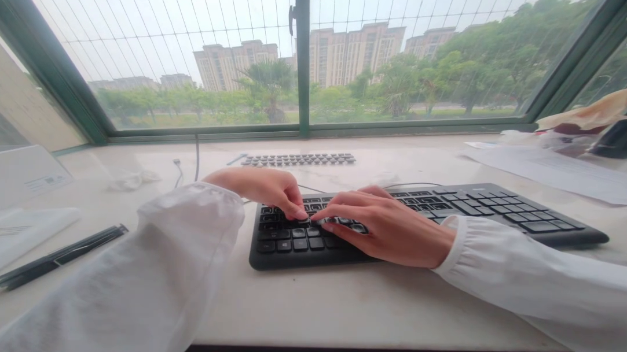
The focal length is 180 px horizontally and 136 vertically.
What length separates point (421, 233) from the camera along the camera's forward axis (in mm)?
186

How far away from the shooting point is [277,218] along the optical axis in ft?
0.849

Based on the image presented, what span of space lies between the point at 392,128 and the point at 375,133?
0.076m

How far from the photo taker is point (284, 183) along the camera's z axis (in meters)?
0.244

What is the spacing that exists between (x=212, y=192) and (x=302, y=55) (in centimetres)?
66.9

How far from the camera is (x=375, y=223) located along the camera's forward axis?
192 mm

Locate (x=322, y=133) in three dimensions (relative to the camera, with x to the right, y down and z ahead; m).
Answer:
(0.037, -0.240, 0.776)

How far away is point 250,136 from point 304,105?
1.102 ft

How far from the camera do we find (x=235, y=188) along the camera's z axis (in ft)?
0.590

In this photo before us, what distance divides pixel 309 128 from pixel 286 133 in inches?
4.10

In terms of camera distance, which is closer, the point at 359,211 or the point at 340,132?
the point at 359,211

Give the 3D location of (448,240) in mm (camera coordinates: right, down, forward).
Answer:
(124, 79, 185)

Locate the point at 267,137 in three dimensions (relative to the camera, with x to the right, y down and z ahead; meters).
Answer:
(-0.213, -0.237, 0.798)

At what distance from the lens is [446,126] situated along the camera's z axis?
0.846 meters

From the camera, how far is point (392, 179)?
1.156 feet

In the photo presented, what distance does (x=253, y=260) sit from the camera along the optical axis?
7.70 inches

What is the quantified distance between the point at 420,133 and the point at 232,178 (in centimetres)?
90.2

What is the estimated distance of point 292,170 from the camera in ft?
1.508

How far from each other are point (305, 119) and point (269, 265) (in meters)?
0.665
